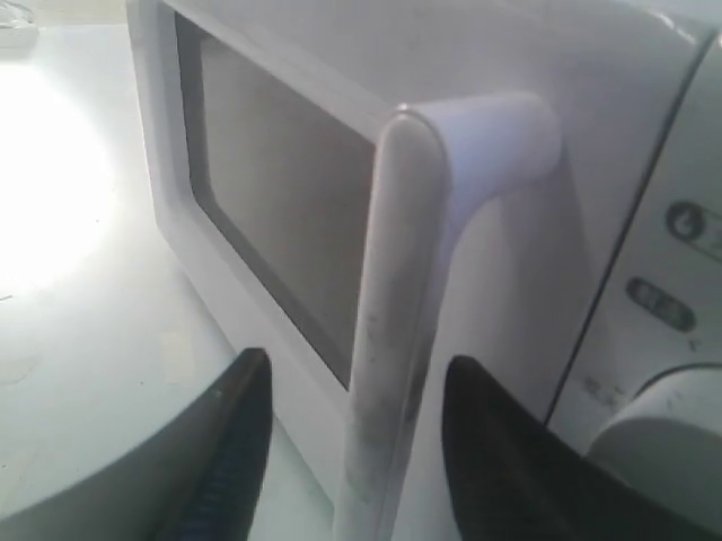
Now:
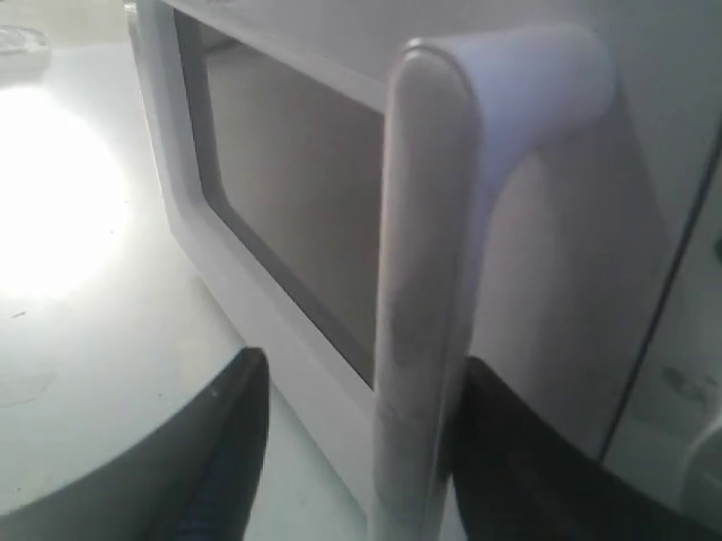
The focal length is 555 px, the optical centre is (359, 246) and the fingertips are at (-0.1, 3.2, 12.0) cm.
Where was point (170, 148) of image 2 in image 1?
[164, 144]
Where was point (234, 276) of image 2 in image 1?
[218, 274]
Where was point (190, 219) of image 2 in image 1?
[177, 214]
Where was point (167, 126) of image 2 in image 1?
[162, 123]
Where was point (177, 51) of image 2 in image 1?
[178, 51]
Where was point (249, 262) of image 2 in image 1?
[234, 260]
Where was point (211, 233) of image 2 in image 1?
[197, 230]
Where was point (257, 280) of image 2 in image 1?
[241, 278]
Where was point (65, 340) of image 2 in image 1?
[51, 326]
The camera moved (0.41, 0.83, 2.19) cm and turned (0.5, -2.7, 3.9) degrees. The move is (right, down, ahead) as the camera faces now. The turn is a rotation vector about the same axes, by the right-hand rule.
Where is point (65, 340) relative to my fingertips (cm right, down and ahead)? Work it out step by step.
Same point in image 1: (51, 326)
Lens distortion: small
Corrected for the turn = (51, 326) rotated by (-0.5, 2.7, -3.9) degrees = (90, 348)
Parallax in x = 90 − 65 = 25 px
Pixels from centre = 90 − 359 = -269 px
Depth = (focal length × move right − pixels from centre × move ahead) / parallax = (555 × 0.41 − (-269) × 2.19) / 25 = (227.55 − (-589.11)) / 25 = 816.66 / 25 = 32.7 cm
Right of the camera ≈ -17.1 cm
Down from the camera ≈ 5.5 cm
Offset = (right, down, depth) − fingertips = (-17.1, 5.5, 32.7) − (-0.1, 3.2, 12.0) = (-17.0, 2.3, 20.7) cm
Between the fingers? no
